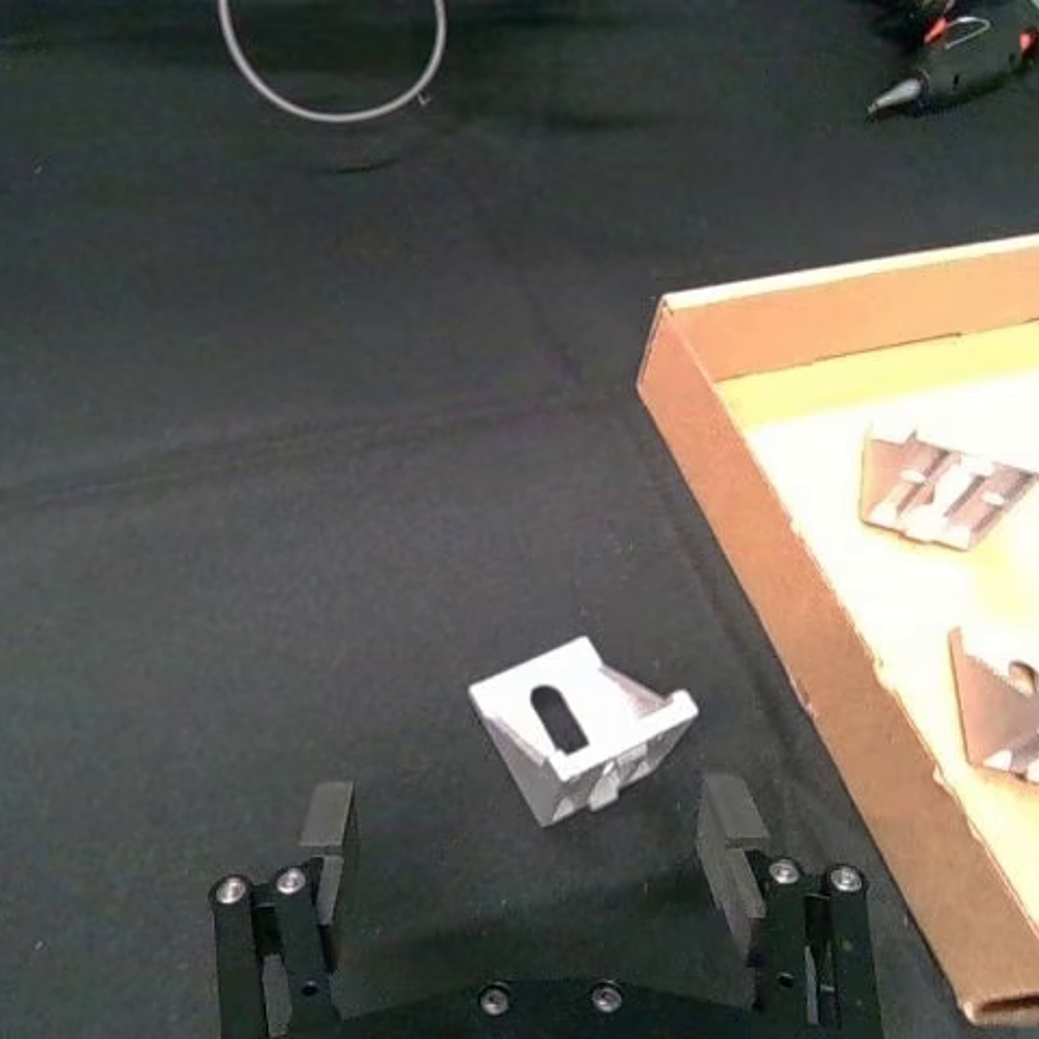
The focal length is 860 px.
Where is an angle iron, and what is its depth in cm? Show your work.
Pixel: (579, 726)
Edge pixels: (506, 761), (651, 688)
Size in pixels = √((651 − 506)² + (761 − 688)²) = 162 px
Real size ≈ 3.9 cm
Depth = focal length × real size ÷ size in pixels = 860 × 3.9 ÷ 162 = 20.7 cm
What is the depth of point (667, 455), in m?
0.28
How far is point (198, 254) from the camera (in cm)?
31.6
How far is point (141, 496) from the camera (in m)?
0.26
